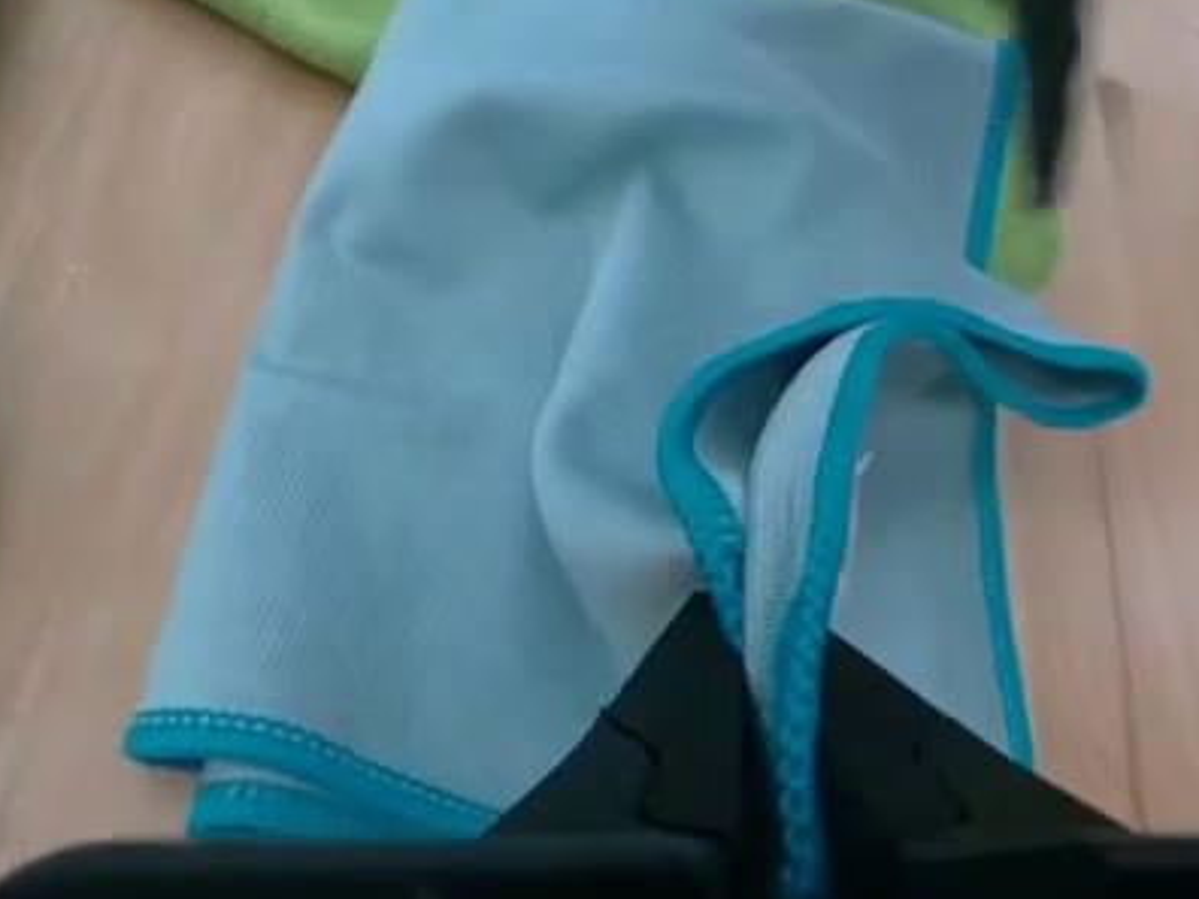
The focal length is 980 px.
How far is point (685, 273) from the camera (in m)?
0.199
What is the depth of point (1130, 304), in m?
0.275
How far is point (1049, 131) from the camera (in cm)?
17.6
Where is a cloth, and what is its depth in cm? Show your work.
Location: (634, 310)
Edges: (259, 327), (1001, 562)
Size in the image = sqrt((1001 - 259)^2 + (562 - 327)^2) = 778 px
Real size ≈ 16.1 cm
Depth = focal length * real size / size in the image = 980 * 16.1 / 778 = 20.3 cm
